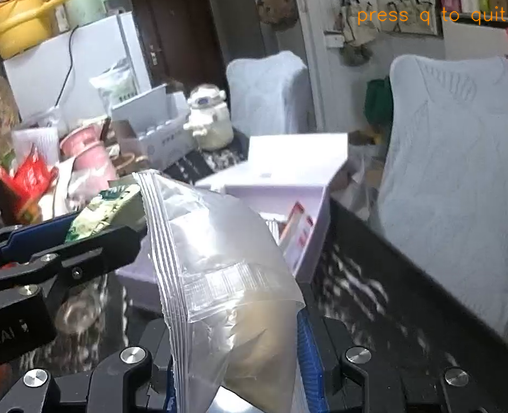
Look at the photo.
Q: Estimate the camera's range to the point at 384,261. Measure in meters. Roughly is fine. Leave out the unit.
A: 0.39
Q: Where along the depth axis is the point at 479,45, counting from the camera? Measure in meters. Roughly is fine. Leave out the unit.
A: 1.17
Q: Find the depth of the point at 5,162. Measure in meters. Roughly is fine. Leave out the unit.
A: 0.65
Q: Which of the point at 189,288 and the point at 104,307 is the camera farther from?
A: point at 104,307
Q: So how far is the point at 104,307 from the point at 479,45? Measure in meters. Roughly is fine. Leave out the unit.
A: 1.74
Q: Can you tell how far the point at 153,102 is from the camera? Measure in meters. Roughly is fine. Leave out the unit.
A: 0.82
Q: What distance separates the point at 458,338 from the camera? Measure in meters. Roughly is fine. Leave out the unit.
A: 0.27
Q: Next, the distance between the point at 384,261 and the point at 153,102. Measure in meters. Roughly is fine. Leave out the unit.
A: 0.69
